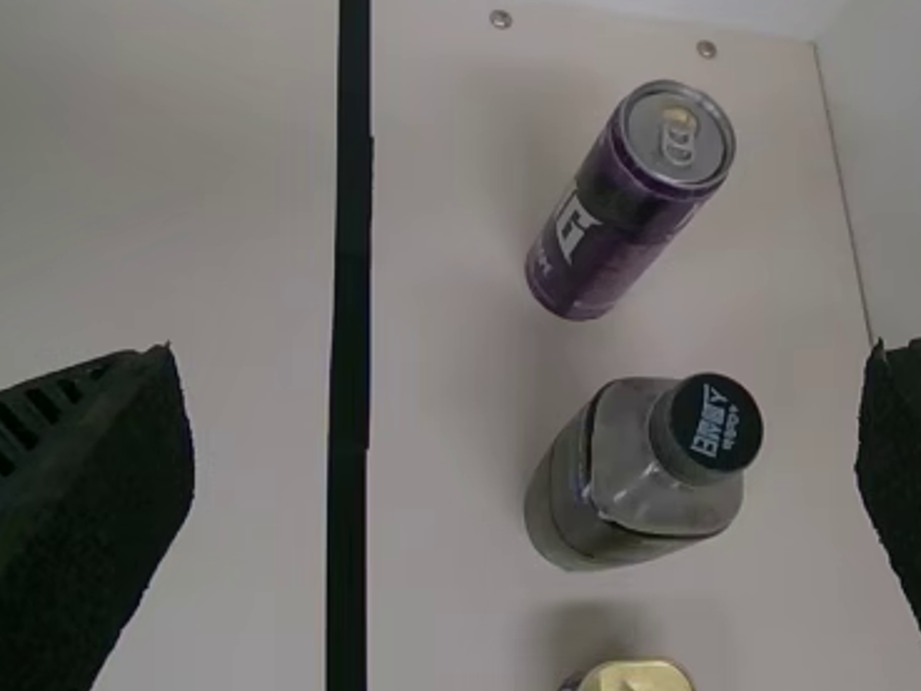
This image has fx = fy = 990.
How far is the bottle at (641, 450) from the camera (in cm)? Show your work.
True span ≈ 7.5 cm
Endpoints: (636, 377), (650, 556)
Apparent span = √((650 - 636)² + (556 - 377)²) = 180 px
Depth = focal length × true span / apparent span = 990 × 7.5 / 180 = 41.2 cm
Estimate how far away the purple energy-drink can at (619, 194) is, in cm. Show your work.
True span ≈ 5.3 cm
Endpoints: (582, 162), (670, 239)
Apparent span = √((670 - 582)² + (239 - 162)²) = 117 px
Depth = focal length × true span / apparent span = 990 × 5.3 / 117 = 44.8 cm
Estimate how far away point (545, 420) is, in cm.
51.7
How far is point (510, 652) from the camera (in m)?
0.47
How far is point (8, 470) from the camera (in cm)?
8.8
